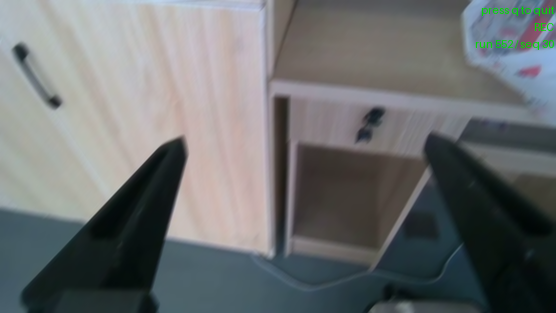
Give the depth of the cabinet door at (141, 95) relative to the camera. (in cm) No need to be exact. 54
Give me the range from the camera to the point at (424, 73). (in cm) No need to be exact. 51
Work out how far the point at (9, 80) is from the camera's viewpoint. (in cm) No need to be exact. 56
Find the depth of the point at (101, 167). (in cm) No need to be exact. 71
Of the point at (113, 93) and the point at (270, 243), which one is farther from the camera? point at (270, 243)
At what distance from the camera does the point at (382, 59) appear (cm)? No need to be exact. 53
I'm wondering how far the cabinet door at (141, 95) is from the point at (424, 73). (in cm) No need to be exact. 48
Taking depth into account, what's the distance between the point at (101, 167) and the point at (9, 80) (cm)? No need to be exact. 24
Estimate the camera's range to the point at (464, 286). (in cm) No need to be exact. 98
